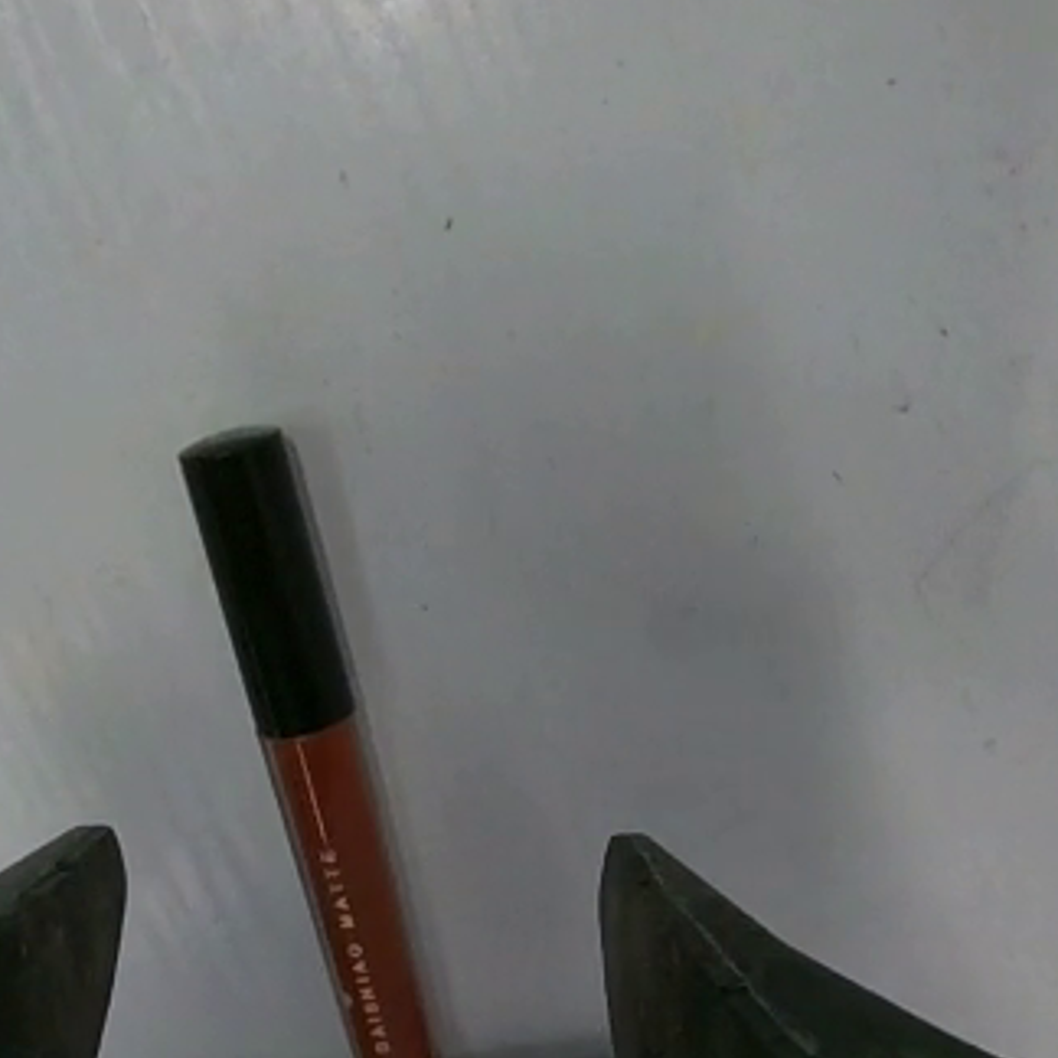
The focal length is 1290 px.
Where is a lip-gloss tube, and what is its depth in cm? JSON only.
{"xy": [240, 484], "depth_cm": 15.6}
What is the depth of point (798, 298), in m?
0.155
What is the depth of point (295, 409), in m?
0.162
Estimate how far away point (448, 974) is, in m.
0.194
